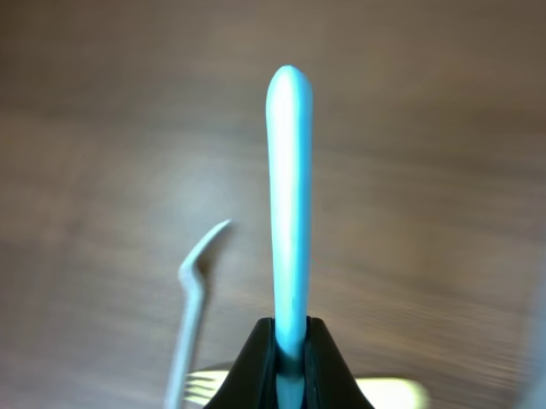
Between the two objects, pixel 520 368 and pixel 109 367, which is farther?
pixel 109 367

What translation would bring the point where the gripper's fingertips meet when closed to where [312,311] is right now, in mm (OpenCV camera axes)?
(24, 43, 168)

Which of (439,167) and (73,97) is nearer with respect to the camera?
(439,167)

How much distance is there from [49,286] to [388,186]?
279 mm

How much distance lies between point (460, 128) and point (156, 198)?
0.797 feet

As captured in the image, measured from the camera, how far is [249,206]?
28.8 cm

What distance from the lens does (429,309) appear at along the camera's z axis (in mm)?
248

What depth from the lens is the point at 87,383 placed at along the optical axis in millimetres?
283

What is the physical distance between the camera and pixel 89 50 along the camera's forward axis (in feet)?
1.143

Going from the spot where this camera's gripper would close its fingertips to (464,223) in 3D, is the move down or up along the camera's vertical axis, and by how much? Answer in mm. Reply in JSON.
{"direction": "up", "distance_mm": 21}

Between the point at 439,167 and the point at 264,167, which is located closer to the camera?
the point at 439,167

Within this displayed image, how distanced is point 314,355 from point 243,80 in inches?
10.92

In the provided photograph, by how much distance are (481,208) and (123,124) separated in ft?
0.969

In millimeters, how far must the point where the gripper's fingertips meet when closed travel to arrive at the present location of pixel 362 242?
182

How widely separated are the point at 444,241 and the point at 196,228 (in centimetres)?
18.5

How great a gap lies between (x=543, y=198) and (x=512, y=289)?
0.225 ft

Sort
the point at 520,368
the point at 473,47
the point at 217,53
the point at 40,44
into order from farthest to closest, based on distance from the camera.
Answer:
the point at 40,44
the point at 217,53
the point at 473,47
the point at 520,368

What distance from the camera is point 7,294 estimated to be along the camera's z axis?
0.310 meters

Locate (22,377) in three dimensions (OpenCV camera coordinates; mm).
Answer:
(-193, 134, 293)

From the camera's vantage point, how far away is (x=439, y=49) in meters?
0.285

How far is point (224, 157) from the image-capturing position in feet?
0.987

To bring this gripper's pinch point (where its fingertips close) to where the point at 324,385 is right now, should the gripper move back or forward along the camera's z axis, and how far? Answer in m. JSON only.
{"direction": "back", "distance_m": 0.034}

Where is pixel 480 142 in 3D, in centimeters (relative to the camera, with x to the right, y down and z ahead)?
(15.4, -4.6, 26.5)

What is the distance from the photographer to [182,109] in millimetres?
317

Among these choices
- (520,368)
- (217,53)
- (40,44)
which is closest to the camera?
(520,368)

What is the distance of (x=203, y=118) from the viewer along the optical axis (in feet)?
1.023

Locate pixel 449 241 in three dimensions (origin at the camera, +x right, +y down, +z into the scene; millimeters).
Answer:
(126, 26, 255)
